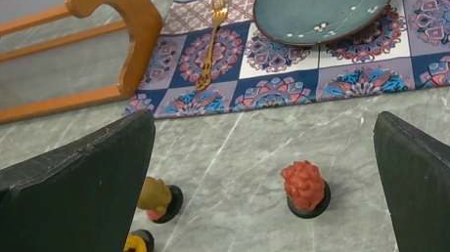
Edge to edge, how wide is the red-haired figurine located at (x=307, y=190) (centimeters)?
Answer: Around 4.0 cm
Need the closer of the red-haired figurine located at (x=307, y=190) and the mustard-haired figurine located at (x=161, y=200) to the camera.
Answer: The red-haired figurine
